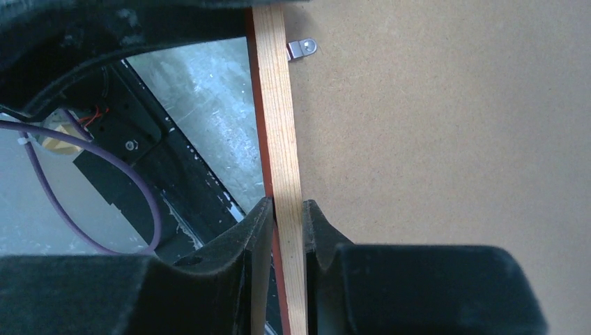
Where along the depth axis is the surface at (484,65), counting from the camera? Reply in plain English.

About 209 mm from the camera.

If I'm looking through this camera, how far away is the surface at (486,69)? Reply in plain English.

210 mm from the camera.

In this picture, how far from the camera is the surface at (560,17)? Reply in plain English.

Roughly 206 mm.

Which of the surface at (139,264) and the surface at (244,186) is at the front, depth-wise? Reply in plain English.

The surface at (139,264) is the nearer one.

